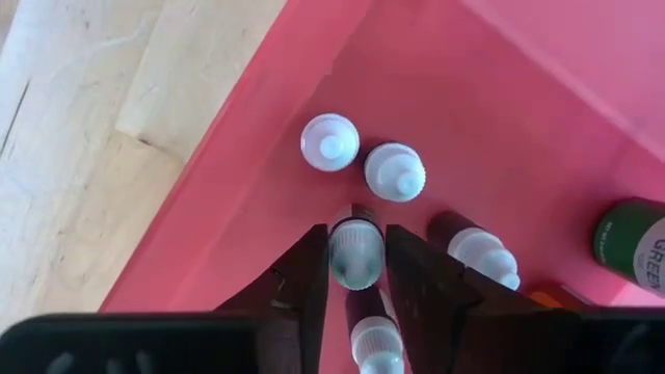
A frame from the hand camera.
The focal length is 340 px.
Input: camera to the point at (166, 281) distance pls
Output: It's 14.4 cm away.
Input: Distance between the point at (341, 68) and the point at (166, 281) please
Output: Close to 11.5 cm.
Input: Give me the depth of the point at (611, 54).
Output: Roughly 13.3 cm from the viewpoint.
